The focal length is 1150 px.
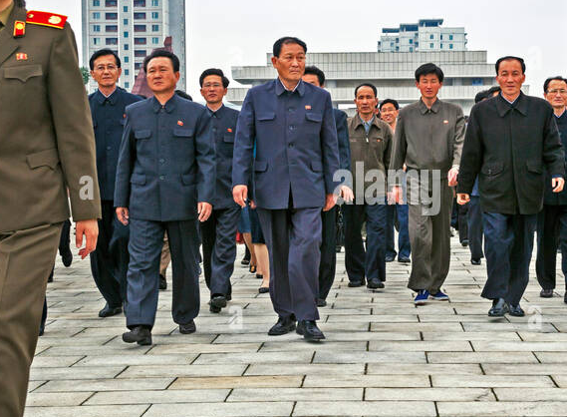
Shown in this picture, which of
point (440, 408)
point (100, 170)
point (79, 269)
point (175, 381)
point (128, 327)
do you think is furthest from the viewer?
point (79, 269)

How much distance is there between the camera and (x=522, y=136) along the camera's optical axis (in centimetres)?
928

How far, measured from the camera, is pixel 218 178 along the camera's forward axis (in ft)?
33.9

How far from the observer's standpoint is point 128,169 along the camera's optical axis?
858 centimetres

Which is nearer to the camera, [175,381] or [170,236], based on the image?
[175,381]

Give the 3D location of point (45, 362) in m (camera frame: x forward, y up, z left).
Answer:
(7.21, -0.95, 1.46)

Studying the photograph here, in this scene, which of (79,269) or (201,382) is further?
(79,269)

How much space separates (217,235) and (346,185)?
1.51 m

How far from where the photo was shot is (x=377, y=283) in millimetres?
11961

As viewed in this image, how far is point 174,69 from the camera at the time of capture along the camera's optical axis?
867cm

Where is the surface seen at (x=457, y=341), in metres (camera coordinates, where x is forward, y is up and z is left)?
(7.76, -0.91, -1.19)

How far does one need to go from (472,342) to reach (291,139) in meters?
1.90

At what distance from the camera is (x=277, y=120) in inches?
322

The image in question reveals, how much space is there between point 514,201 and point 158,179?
284 cm

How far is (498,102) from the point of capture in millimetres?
9386

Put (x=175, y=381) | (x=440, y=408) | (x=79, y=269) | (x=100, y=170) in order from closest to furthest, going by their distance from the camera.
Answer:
(x=440, y=408), (x=175, y=381), (x=100, y=170), (x=79, y=269)

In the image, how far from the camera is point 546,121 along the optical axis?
9362 mm

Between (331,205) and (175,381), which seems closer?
(175,381)

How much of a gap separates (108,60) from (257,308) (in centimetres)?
248

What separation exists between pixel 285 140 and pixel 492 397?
298cm

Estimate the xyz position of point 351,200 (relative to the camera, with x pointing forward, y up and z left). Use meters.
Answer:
(11.07, 0.08, -0.65)

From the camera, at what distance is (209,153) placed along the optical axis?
8.56 meters

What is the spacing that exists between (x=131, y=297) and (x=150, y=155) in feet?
3.65
